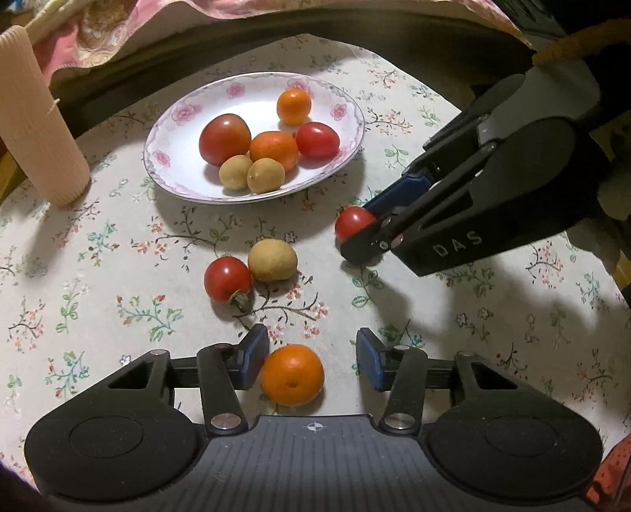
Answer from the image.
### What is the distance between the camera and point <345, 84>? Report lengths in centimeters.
Maybe 29.8 cm.

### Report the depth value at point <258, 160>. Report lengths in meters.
Point <258, 160> sits about 0.183 m away.

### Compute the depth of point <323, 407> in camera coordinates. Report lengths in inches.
Maybe 5.8 in.

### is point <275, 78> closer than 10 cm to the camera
no

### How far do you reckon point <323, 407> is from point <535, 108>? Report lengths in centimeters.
Roughly 17.3 cm.

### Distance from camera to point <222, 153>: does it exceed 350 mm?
no

